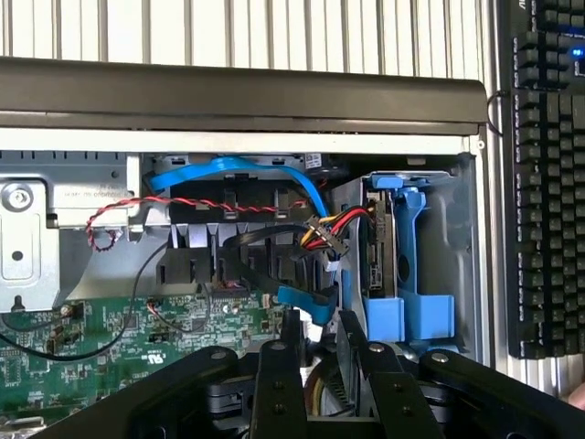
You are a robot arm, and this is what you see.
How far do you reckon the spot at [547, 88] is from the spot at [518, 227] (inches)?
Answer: roughly 6.0 inches
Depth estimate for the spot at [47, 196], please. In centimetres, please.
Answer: roughly 23.1 centimetres
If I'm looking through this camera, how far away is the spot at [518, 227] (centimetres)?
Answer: roughly 37.9 centimetres
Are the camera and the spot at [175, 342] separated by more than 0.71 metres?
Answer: nope
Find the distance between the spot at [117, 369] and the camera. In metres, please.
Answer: roughly 0.310 metres
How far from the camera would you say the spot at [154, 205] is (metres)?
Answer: roughly 0.242 metres
